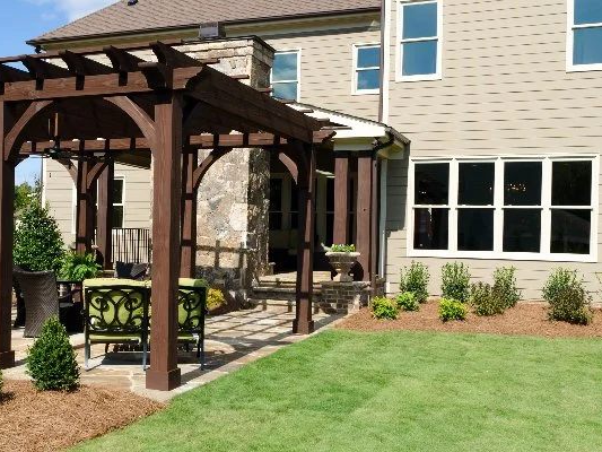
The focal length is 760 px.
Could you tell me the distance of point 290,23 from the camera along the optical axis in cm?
1533

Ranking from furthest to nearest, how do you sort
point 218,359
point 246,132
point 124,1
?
point 124,1
point 246,132
point 218,359

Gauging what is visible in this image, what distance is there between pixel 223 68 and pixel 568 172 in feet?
19.1

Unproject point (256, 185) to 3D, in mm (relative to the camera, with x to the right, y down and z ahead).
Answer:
(-728, -658, 12385)

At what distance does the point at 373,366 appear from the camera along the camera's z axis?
748 cm

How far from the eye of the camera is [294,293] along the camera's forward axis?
40.4 ft

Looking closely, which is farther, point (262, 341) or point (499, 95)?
point (499, 95)

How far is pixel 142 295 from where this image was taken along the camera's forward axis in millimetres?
6655

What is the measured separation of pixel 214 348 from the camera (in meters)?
8.21

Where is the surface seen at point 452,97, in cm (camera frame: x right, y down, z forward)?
(258, -219, 1308)

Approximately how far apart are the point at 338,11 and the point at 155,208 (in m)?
9.71

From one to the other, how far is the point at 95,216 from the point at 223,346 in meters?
6.91

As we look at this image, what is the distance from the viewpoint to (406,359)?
7.91m

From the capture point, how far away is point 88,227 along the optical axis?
1292cm

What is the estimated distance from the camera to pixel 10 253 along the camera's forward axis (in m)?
6.87

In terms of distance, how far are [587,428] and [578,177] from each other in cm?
769

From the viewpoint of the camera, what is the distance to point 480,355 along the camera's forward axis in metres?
8.31

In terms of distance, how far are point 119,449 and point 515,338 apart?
20.4ft

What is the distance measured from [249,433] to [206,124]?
5.18m

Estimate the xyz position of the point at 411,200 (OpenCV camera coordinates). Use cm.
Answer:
(191, -44, 1322)

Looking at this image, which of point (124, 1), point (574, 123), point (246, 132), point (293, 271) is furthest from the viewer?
point (124, 1)

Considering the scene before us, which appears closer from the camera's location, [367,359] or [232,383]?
[232,383]

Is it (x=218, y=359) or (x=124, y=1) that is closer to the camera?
(x=218, y=359)
